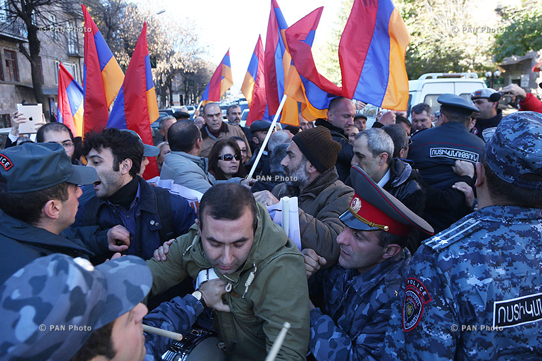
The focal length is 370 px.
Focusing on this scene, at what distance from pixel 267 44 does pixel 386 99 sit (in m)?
2.14

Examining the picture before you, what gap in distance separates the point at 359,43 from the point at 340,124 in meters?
1.03

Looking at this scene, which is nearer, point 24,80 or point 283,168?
point 283,168

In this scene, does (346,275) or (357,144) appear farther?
(357,144)

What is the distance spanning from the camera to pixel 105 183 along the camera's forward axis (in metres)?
2.84

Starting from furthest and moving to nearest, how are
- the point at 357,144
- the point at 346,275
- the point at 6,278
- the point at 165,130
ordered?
1. the point at 165,130
2. the point at 357,144
3. the point at 346,275
4. the point at 6,278

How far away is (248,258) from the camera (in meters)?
2.01

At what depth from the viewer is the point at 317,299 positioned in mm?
2677

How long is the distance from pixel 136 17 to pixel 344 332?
95.6 feet

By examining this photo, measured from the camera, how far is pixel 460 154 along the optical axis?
3747 mm

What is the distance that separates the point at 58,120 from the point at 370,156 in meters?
5.35

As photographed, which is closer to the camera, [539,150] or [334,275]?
[539,150]

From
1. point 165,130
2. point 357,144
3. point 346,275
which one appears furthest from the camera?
point 165,130

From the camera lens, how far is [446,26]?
19.6m

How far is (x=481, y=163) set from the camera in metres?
1.68

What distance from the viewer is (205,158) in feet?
13.4

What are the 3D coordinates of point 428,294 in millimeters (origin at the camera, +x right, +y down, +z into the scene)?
(632, 460, 1494)

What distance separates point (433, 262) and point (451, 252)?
0.08 m

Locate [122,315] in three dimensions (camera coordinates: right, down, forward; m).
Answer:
(-0.46, 0.42, 1.17)

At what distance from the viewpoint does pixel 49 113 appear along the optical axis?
1053 inches

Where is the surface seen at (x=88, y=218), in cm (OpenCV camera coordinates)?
(-144, 30, 293)

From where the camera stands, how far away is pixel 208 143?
6.80 metres

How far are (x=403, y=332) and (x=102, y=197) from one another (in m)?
2.35
